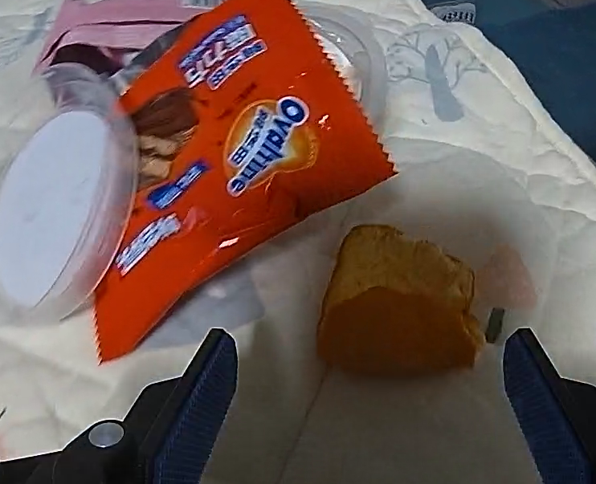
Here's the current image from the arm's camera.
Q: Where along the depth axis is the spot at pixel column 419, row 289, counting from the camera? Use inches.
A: 5.2
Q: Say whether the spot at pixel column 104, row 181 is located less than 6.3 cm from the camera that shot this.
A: no
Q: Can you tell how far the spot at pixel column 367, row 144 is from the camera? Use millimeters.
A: 130
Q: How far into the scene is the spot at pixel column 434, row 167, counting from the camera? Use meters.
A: 0.178
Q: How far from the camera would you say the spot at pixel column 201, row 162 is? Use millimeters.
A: 151
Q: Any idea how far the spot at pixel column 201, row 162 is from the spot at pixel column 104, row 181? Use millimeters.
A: 33
